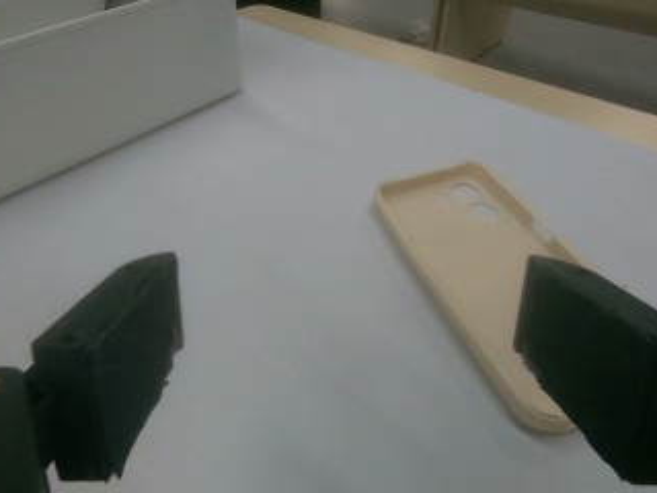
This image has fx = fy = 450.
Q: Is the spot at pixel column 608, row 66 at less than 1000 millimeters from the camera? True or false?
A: false
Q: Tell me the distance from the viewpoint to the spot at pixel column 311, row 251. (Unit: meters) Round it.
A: 0.26 meters
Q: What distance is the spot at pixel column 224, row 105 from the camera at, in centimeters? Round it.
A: 38 centimeters
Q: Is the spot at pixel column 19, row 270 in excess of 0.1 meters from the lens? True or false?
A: true
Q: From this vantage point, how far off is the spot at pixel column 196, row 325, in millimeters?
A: 226 millimeters
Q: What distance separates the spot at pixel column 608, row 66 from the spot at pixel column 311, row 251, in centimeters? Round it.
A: 216 centimeters
